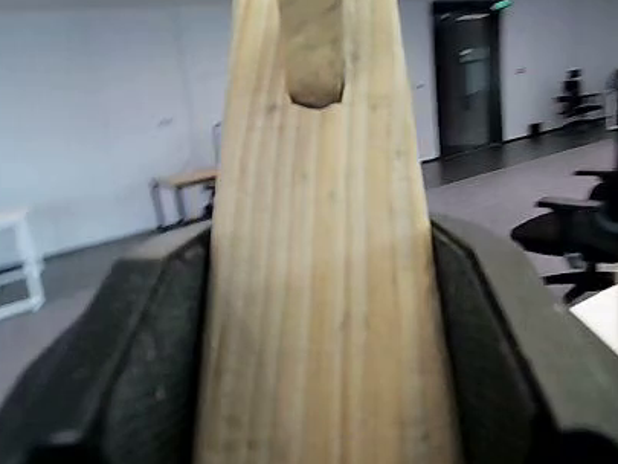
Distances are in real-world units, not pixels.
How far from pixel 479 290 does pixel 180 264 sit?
0.153 feet

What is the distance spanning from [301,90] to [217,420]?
0.059 meters

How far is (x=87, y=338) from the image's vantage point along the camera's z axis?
0.201 ft

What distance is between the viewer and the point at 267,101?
0.288ft

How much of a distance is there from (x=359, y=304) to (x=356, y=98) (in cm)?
3.9

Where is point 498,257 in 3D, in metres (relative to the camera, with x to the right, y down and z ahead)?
(0.030, 0.004, 0.076)

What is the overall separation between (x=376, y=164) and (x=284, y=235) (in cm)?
2.2

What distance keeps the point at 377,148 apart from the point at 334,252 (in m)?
0.022

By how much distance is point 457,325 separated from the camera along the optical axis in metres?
0.075

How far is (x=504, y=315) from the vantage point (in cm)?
6.3

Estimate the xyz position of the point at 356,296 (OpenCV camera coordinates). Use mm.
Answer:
(8, 11, 77)

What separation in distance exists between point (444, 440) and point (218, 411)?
0.034 metres

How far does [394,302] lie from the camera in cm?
7.7

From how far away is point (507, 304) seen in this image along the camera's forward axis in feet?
0.214

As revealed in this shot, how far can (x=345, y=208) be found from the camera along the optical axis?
8.1 cm

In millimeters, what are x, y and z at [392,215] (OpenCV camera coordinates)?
(15, -3, 83)

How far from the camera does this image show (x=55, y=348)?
0.062 meters

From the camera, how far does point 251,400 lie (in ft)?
0.239

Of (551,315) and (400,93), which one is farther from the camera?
(400,93)
